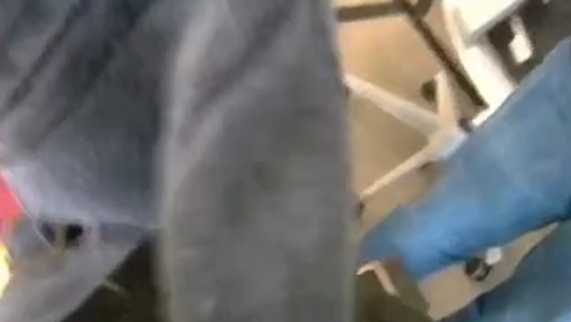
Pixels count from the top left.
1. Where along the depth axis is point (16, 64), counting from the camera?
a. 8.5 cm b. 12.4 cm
a.
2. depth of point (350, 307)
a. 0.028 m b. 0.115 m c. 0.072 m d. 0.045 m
c.
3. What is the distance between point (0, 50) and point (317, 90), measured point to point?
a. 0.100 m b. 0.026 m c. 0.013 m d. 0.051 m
d.
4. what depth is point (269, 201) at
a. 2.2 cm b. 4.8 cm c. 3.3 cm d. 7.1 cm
d.
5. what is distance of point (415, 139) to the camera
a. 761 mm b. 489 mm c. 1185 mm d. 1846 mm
d.
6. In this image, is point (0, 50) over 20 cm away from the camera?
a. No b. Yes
a.
